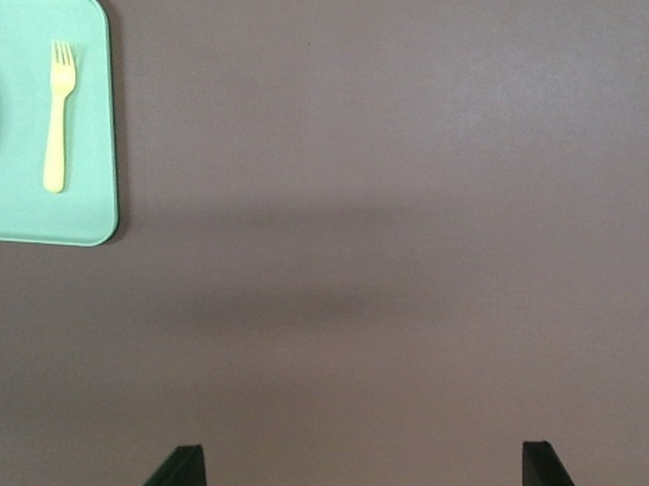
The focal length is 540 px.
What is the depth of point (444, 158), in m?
0.562
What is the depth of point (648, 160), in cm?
55.1
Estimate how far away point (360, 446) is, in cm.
63.7
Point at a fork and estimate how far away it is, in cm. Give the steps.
Pixel: (57, 113)
Edges: (55, 193), (65, 43)
Span in the image = √((65 - 55)² + (193 - 43)²) = 150 px
Physical span ≈ 15.8 cm
Depth = focal length × physical span / span in the image = 540 × 15.8 / 150 = 56.9 cm
